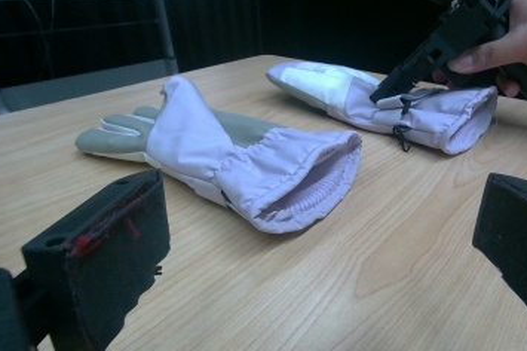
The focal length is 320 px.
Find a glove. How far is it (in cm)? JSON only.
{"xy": [440, 118], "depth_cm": 27.6}
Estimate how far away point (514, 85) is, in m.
0.291
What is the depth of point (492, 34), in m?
0.268
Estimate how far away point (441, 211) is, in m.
0.210
